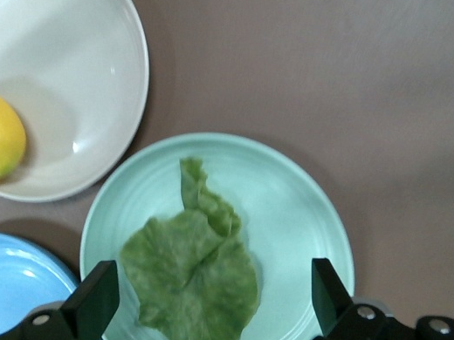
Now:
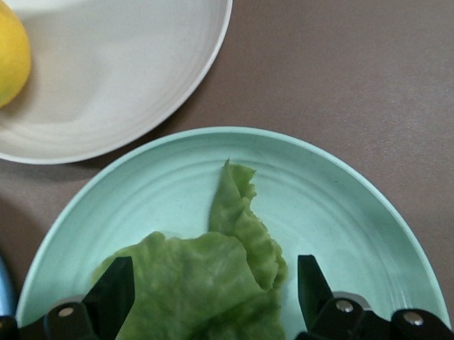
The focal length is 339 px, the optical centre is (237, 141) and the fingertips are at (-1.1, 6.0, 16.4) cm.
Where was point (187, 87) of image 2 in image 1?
[138, 109]
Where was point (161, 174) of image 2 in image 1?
[141, 179]
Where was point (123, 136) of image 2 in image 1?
[107, 159]
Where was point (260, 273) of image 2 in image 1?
[221, 227]
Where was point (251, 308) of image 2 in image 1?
[221, 250]
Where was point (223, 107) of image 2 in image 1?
[171, 114]
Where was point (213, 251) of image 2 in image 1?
[187, 222]
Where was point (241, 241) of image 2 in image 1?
[203, 211]
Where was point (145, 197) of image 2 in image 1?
[136, 196]
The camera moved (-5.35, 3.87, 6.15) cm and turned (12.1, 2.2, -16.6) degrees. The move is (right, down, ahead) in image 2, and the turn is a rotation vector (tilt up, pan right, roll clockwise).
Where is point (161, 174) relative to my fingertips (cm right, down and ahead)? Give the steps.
In image 1: (141, 179)
Lens distortion: small
With the camera's turn undone = (141, 179) rotated by (-12.1, -2.2, 16.6) degrees = (105, 221)
Shift in x = 105 - 161 = -56 px
Pixels from centre = 105 - 237 = -132 px
Depth = (focal length * move right - pixels from centre * move ahead) / shift = (339 * (-5.35) - (-132) * 6.15) / (-56) = (-1813.65 - (-811.8)) / (-56) = -1001.85 / (-56) = 17.9 cm
Right of the camera = (x - centre x) * depth / focal length = (161 - 237) * 17.9 / 339 = -4.0 cm
Down from the camera = (y - centre y) * depth / focal length = (174 - 141) * 17.9 / 339 = 1.7 cm
Offset = (right, down, depth) - fingertips = (-4.0, 1.7, 17.9) - (-1.1, 6.0, 16.4) = (-2.9, -4.3, 1.5) cm
Between the fingers? no
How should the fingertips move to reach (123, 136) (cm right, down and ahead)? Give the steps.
In image 1: (107, 159)
Lens distortion: small
With the camera's turn undone = (107, 159) rotated by (-12.1, -2.2, 16.6) degrees = (79, 190)
Shift in y = 190 - 136 = 54 px
Pixels from centre = 190 - 141 = 49 px
Depth = (focal length * move down - pixels from centre * move ahead) / shift = (339 * 3.87 - 49 * 6.15) / 54 = (1311.93 - 301.35) / 54 = 1010.58 / 54 = 18.7 cm
Right of the camera = (x - centre x) * depth / focal length = (123 - 237) * 18.7 / 339 = -6.3 cm
Down from the camera = (y - centre y) * depth / focal length = (136 - 141) * 18.7 / 339 = -0.3 cm
Offset = (right, down, depth) - fingertips = (-6.3, -0.3, 18.7) - (-1.1, 6.0, 16.4) = (-5.2, -6.3, 2.3) cm
Between the fingers? no
